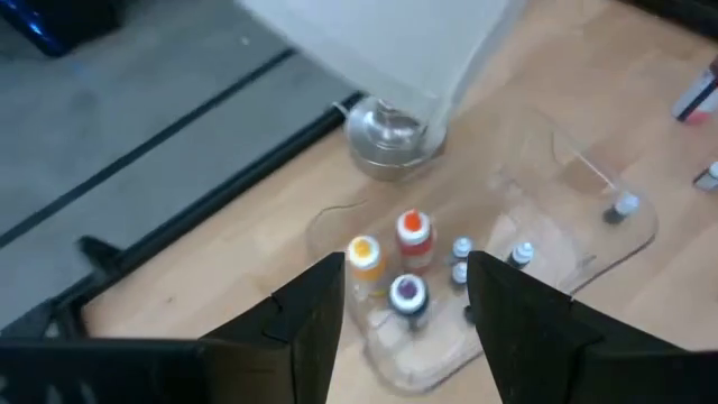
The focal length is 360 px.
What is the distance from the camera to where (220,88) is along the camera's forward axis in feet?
4.79

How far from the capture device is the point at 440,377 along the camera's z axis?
1.112ft

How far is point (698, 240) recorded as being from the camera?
0.38m

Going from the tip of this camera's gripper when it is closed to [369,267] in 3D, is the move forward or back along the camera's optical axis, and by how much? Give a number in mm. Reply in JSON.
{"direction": "forward", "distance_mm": 206}

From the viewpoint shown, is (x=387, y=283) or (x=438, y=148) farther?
(x=438, y=148)

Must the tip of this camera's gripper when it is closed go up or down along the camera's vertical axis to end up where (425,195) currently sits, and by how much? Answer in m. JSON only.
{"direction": "up", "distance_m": 0.032}

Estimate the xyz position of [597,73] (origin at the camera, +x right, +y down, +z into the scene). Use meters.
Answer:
(0.329, -0.186, 0.503)

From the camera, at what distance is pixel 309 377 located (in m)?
0.07

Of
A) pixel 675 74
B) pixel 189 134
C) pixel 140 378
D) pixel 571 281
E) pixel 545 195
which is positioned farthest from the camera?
pixel 189 134

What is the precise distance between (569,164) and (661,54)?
9.42 inches

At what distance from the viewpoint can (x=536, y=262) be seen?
0.39m

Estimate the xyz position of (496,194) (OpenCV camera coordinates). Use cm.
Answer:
(15.8, -1.4, 42.6)

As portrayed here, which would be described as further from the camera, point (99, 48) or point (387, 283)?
point (99, 48)

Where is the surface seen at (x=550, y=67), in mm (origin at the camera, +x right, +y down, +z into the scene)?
(271, -199, 519)

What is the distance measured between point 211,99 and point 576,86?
51.88 inches

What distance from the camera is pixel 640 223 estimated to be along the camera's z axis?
39.6cm

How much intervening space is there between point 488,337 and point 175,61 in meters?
1.84

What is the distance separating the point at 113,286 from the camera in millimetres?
432

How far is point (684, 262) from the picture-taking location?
0.37 meters

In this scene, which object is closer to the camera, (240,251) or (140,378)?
(140,378)

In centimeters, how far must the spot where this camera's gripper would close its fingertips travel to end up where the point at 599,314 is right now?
5.4

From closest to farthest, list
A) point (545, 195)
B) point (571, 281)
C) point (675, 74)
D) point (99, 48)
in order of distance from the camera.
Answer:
1. point (571, 281)
2. point (545, 195)
3. point (675, 74)
4. point (99, 48)

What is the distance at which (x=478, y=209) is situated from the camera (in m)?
0.42

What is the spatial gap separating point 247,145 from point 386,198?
993 mm

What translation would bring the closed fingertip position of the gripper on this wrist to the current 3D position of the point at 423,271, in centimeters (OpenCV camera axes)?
(5.5, 5.0, 27.9)

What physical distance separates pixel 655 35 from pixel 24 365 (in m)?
0.72

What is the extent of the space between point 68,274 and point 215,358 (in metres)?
1.48
